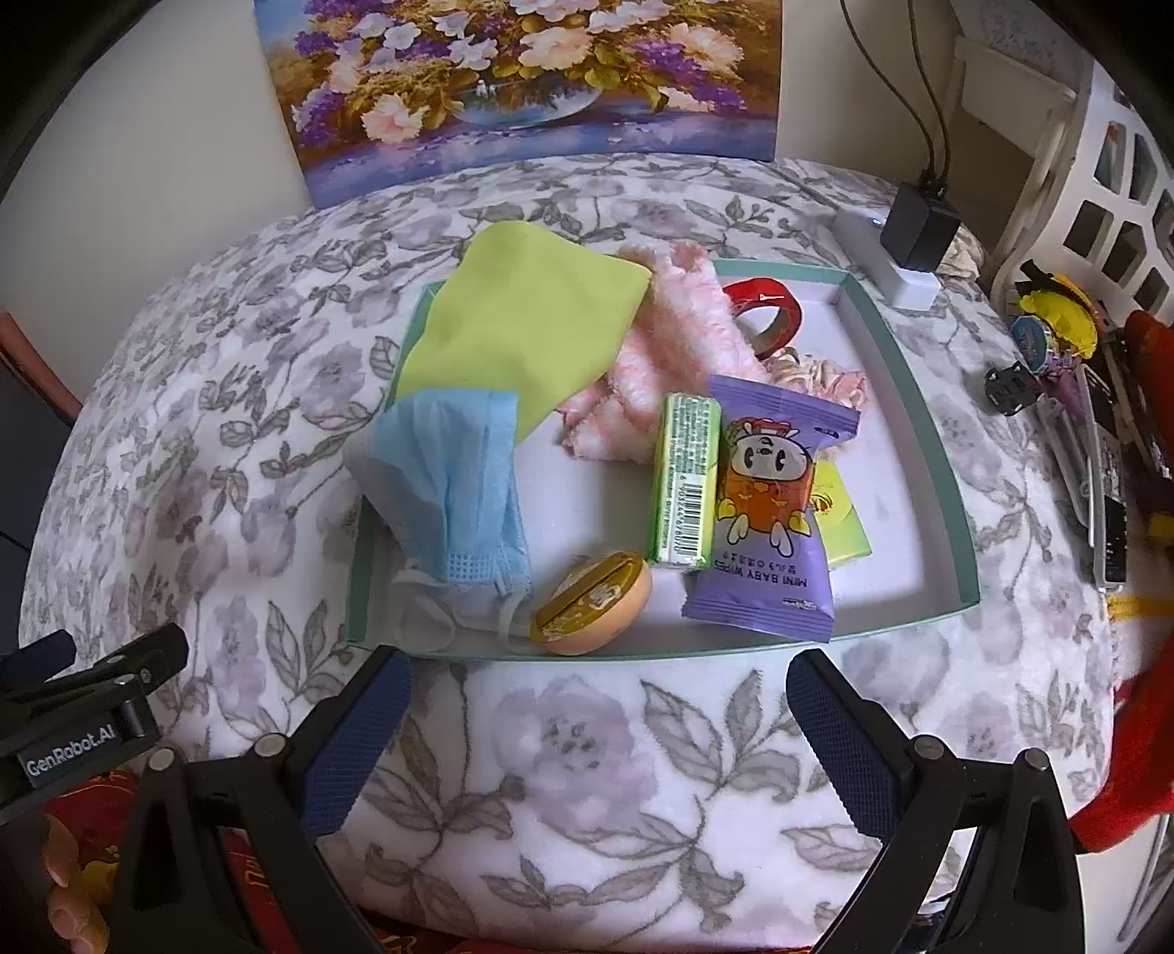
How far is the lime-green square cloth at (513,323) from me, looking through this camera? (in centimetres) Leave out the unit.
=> 17.9
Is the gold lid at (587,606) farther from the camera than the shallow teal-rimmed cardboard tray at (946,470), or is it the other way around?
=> shallow teal-rimmed cardboard tray
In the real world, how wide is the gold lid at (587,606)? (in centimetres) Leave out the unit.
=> 5.0
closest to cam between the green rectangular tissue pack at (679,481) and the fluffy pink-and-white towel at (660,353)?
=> green rectangular tissue pack
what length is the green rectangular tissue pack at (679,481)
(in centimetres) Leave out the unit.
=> 6.5
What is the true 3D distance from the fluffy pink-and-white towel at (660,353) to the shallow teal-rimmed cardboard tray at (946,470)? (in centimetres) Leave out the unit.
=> 16.5
